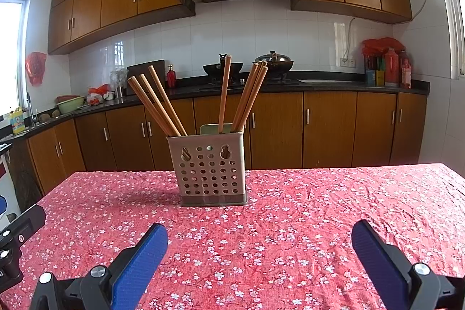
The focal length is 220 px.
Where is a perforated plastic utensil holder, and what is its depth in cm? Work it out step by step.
Position in the image: (207, 162)
Edges: (175, 172), (244, 167)
Apparent size = √((244 - 175)² + (172 - 167)²) = 69 px
True size ≈ 12.7 cm
Depth = focal length · true size / apparent size = 220 · 12.7 / 69 = 40.5 cm
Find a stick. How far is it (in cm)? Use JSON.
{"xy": [170, 108], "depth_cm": 32.4}
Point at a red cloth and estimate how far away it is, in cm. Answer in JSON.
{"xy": [261, 295], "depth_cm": 23.1}
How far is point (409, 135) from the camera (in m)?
1.604
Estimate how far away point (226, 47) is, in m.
1.818
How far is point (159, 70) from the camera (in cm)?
180.0
